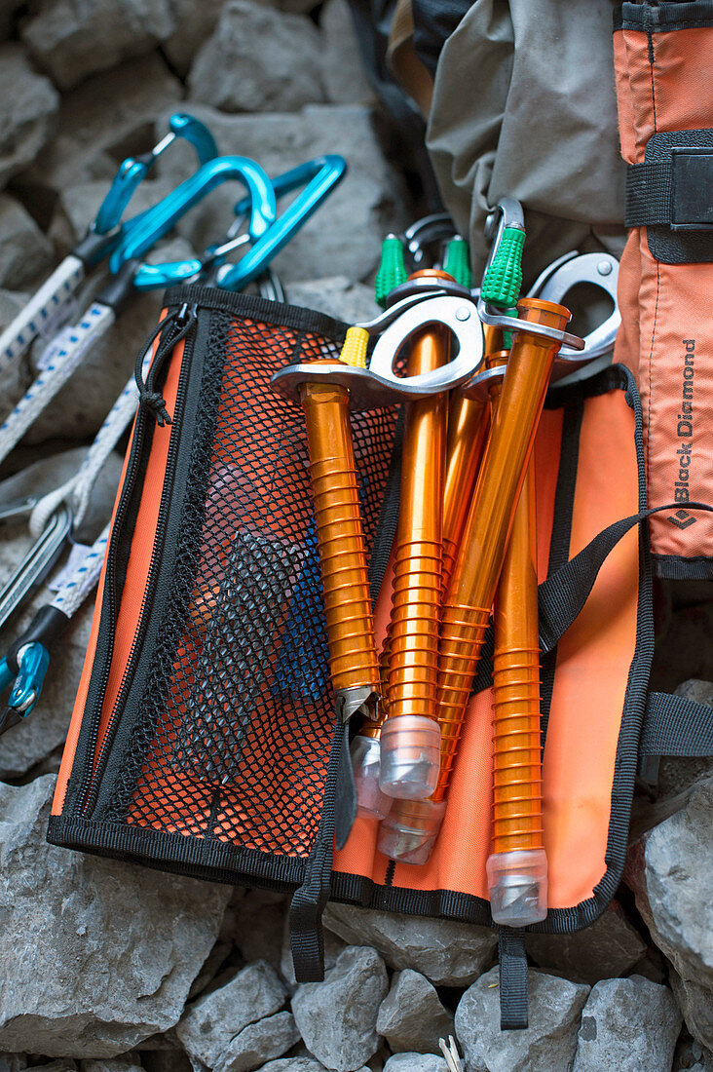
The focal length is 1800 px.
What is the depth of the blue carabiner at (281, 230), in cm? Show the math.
Edge pixels: (331, 154), (218, 286)
Physical span: about 7.6 cm
Apparent span = sqrt((331 - 218)^2 + (286 - 154)^2) = 174 px
Distance from the camera = focal length * physical span / apparent span = 1800 * 7.6 / 174 = 78.6 cm
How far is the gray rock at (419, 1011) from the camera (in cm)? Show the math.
Edge pixels: (410, 969), (410, 1051)
Physical span: about 3.1 cm
Apparent span = 1051 - 969 = 82 px
Distance from the camera = focal length * physical span / apparent span = 1800 * 3.1 / 82 = 68.0 cm
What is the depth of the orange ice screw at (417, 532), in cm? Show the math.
Edge pixels: (420, 331), (410, 799)
Physical span: about 17.4 cm
Apparent span = sqrt((420 - 410)^2 + (799 - 331)^2) = 468 px
Distance from the camera = focal length * physical span / apparent span = 1800 * 17.4 / 468 = 66.9 cm
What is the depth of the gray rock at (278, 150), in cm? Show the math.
Edge pixels: (159, 180), (400, 181)
Physical span: about 11.6 cm
Apparent span = sqrt((400 - 159)^2 + (181 - 180)^2) = 241 px
Distance from the camera = focal length * physical span / apparent span = 1800 * 11.6 / 241 = 86.6 cm
